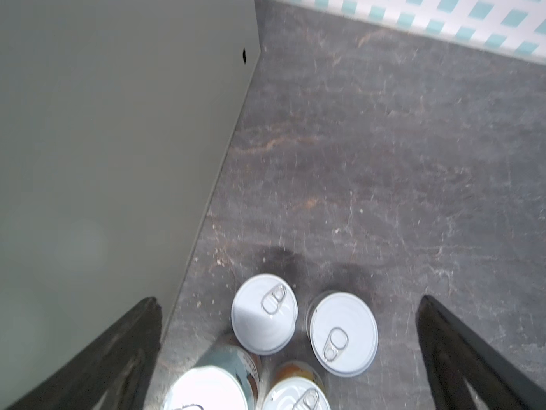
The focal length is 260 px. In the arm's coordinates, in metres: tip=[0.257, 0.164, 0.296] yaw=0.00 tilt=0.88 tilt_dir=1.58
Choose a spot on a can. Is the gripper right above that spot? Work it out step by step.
Can: pixel (265, 304)
Spot straight below the gripper: (287, 297)
Offset right in the image: about -0.026 m
Offset up in the image: about -0.006 m
Image right, in the arm's axes = (cos(yaw), sin(yaw)) = (cos(0.00), sin(0.00)) = (1.000, 0.000)
Image up, in the arm's axes = (-sin(yaw), cos(yaw)) = (0.000, 1.000)
Move = offset right * image right + offset up * image up = -0.026 * (1.000, 0.000) + (-0.006) * (0.000, 1.000) = (-0.026, -0.006) m
New position = tip + move = (0.257, 0.164) + (-0.026, -0.006) = (0.231, 0.158) m
Distance to move = sqrt((-0.026)^2 + (-0.006)^2) = 0.027 m
Lined up (within 0.02 m)? 0.027 >= 0.02, so no
